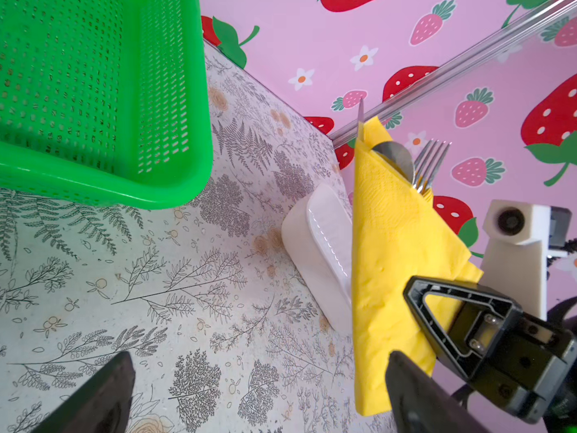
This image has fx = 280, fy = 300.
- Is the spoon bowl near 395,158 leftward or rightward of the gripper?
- Right
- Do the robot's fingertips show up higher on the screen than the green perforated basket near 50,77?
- No
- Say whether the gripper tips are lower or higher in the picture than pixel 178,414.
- Higher
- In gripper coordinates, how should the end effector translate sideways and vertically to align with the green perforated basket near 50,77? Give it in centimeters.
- Left: 19.6 centimetres; up: 7.5 centimetres
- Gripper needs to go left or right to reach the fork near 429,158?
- Right
